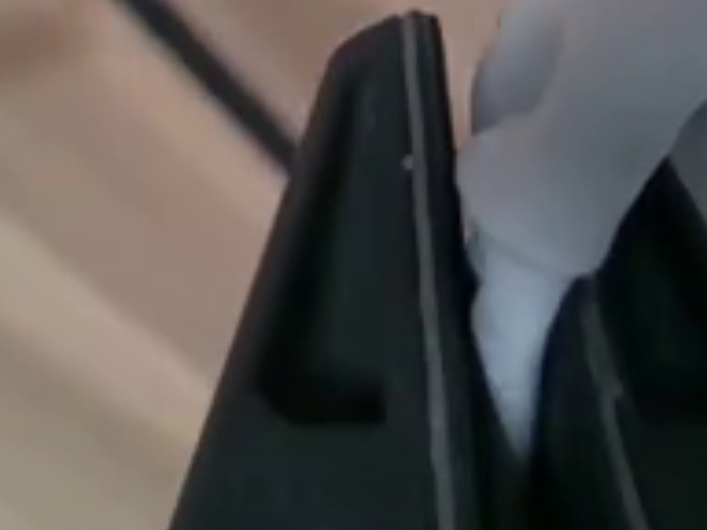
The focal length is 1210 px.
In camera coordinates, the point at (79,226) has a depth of 83.1 centimeters.
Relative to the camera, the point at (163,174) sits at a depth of 85.3 centimeters.
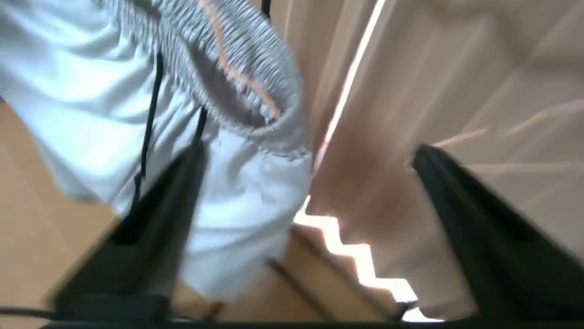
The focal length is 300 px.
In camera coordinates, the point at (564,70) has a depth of 50.9 centimeters.
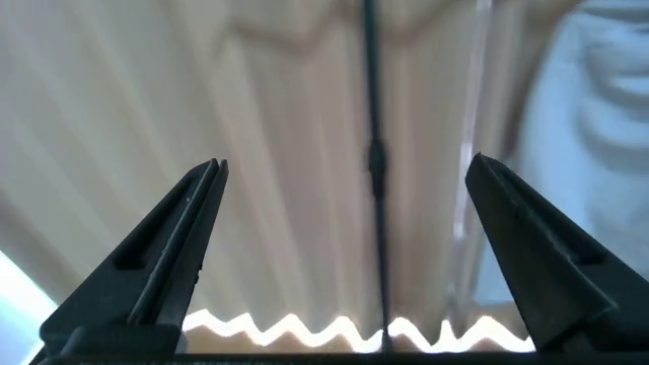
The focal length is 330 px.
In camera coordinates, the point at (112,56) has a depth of 63.7 centimeters.
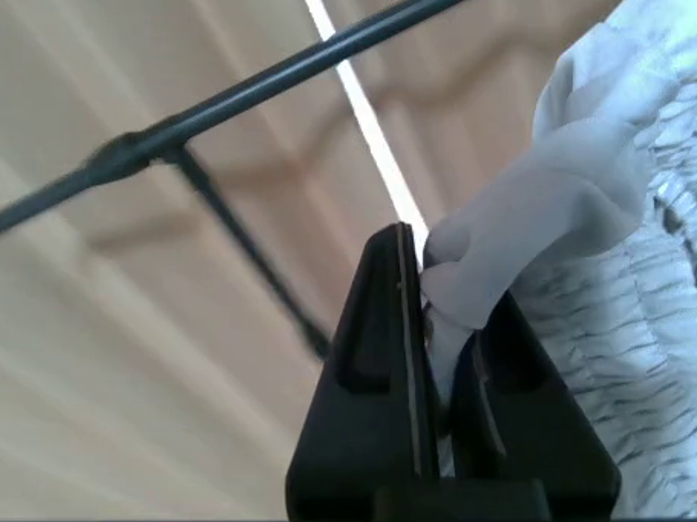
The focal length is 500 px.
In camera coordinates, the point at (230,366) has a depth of 88.3 centimeters.
